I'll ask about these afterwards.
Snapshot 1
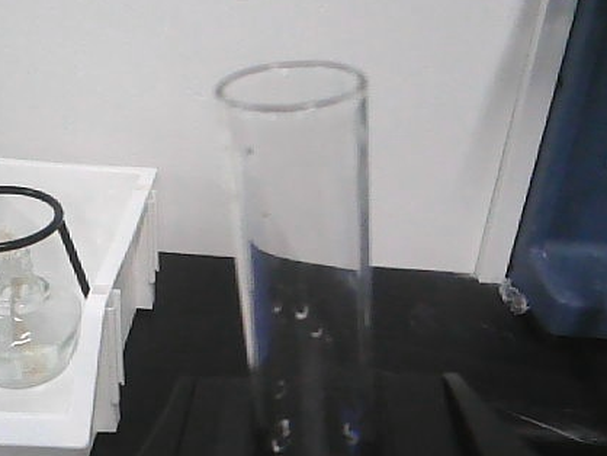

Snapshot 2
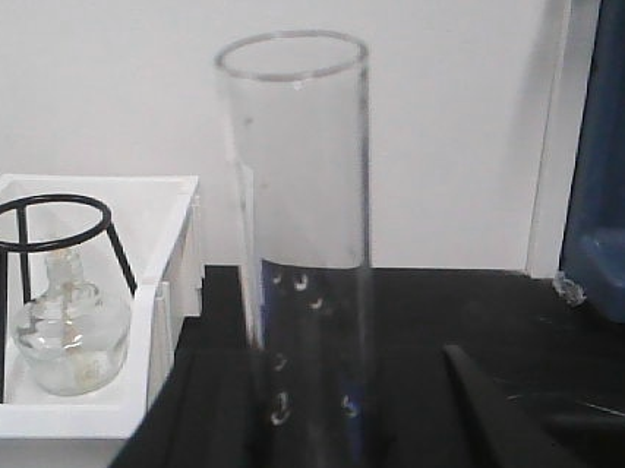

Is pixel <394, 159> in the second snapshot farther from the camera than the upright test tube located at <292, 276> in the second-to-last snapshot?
yep
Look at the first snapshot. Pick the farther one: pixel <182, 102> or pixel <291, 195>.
pixel <182, 102>
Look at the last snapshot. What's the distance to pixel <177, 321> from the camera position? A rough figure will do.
543 millimeters
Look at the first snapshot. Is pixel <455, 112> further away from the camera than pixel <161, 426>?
yep
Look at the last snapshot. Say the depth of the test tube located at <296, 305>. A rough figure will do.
99 millimeters
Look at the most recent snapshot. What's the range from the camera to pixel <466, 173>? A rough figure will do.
630 millimeters
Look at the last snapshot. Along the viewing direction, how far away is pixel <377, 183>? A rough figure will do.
639 millimeters
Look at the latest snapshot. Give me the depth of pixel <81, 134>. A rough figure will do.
625 millimeters
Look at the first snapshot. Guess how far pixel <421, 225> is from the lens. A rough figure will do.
653 millimeters
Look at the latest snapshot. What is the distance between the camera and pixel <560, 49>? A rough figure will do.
578 millimeters
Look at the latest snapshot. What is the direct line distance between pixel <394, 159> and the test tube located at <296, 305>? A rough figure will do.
538 millimeters
